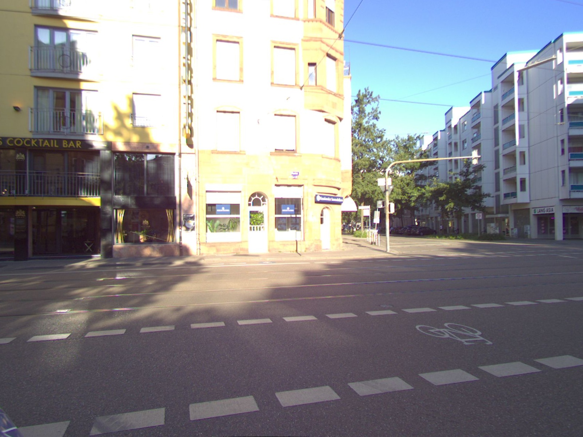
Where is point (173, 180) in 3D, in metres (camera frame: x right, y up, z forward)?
(-5.79, 1.84, 17.53)

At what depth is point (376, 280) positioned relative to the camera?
32.3 feet

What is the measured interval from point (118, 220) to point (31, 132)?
20.3ft

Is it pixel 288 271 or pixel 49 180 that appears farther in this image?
pixel 49 180

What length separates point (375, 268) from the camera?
12809 mm

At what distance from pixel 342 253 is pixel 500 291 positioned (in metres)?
11.8

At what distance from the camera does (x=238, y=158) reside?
59.8 ft

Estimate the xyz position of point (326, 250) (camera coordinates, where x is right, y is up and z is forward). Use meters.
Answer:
(1.90, -1.73, 20.24)

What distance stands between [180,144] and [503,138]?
1567 inches

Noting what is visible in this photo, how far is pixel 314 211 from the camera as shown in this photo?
64.0 ft

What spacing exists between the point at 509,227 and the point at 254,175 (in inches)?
1469

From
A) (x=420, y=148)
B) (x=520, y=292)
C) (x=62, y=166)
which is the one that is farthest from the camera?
(x=420, y=148)

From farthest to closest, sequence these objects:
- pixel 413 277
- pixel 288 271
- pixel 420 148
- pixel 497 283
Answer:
pixel 420 148 → pixel 288 271 → pixel 413 277 → pixel 497 283

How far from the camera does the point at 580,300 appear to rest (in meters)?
6.80

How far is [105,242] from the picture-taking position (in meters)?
16.1

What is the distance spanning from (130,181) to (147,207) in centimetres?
151

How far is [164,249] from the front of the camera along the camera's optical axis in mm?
17049

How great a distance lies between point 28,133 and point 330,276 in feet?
47.8

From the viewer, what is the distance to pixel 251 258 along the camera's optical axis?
16.4m

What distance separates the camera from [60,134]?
51.8 feet

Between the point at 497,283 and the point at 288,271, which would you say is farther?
the point at 288,271

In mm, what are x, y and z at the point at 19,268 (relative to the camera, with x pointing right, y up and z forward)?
(-10716, -1895, 13635)

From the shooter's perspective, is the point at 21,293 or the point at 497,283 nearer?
the point at 21,293
